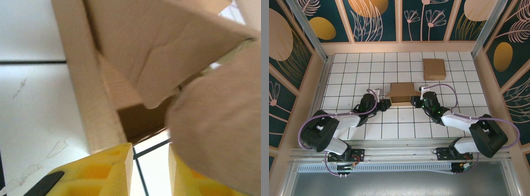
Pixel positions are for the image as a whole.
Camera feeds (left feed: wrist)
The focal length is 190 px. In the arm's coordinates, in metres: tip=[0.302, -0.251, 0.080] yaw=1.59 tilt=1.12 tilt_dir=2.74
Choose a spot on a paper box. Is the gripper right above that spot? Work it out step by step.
Paper box: at (139, 61)
Going straight down, the gripper lands at: (87, 163)
Offset right in the picture: about -0.011 m, after correcting for the viewing angle (in raw pixels, the point is right of the landing spot)
Offset up in the picture: about 0.048 m
Picture right, in the arm's axes = (cos(yaw), sin(yaw)) = (cos(1.59), sin(1.59)) = (-0.019, 1.000)
Picture up, in the arm's axes = (-sin(yaw), cos(yaw)) = (-1.000, -0.019)
Move = offset right * picture right + offset up * picture up = -0.011 * (-0.019, 1.000) + 0.048 * (-1.000, -0.019) = (-0.048, -0.012) m
Target = tip + move = (0.302, -0.251) + (-0.048, -0.012) = (0.254, -0.263) m
Distance to move = sqrt((-0.048)^2 + (-0.012)^2) = 0.049 m
Lined up (within 0.02 m)? 0.049 >= 0.02, so no
